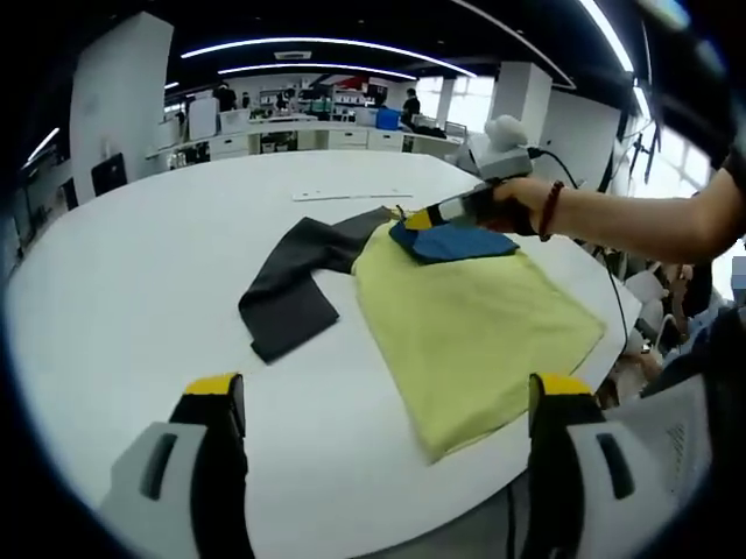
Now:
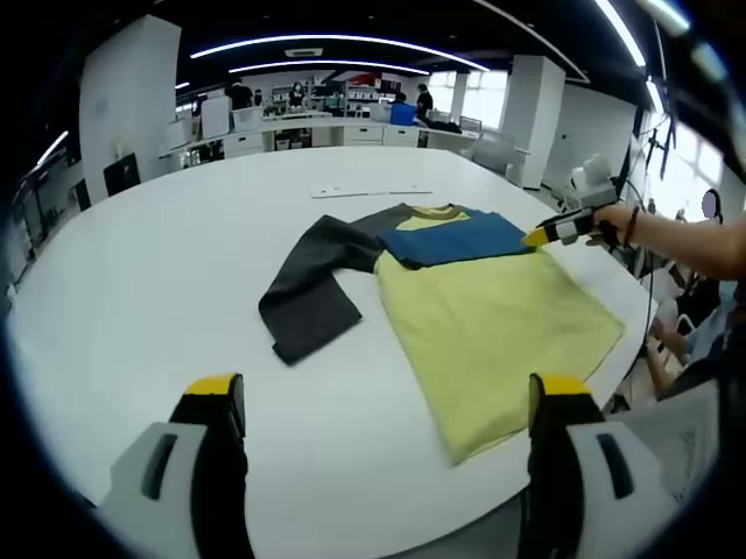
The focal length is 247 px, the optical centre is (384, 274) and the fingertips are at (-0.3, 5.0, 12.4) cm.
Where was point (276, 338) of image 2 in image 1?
[255, 336]
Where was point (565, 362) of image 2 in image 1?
[543, 362]
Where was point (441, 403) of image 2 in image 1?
[417, 402]
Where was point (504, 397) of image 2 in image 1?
[480, 396]
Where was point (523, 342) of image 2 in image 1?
[500, 343]
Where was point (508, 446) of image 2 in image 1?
[485, 445]
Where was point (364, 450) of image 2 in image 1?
[342, 447]
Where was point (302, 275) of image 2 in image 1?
[281, 275]
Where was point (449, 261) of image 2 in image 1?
[427, 263]
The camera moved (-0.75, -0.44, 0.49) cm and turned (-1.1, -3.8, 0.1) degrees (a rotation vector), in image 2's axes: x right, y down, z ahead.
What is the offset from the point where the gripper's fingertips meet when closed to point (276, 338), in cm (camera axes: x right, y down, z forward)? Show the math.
In image 1: (255, 336)
Lens distortion: too large to triangulate
Estimated depth ~ 22.2 cm
Right of the camera ~ -10.7 cm
Down from the camera ~ 6.3 cm
From the fingertips = (right, down, depth) - fingertips = (-10.7, 6.3, 22.2) - (-0.3, 5.0, 12.4) = (-10.4, 1.3, 9.8) cm
Is that point where the fingertips would close? no
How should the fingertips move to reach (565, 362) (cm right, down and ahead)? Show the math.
In image 1: (543, 362)
Lens distortion: too large to triangulate
Estimated depth ~ 22.2 cm
Right of the camera ~ 21.7 cm
Down from the camera ~ 10.5 cm
From the fingertips = (right, down, depth) - fingertips = (21.7, 10.5, 22.2) - (-0.3, 5.0, 12.4) = (22.0, 5.5, 9.8) cm
Is that point where the fingertips would close? no
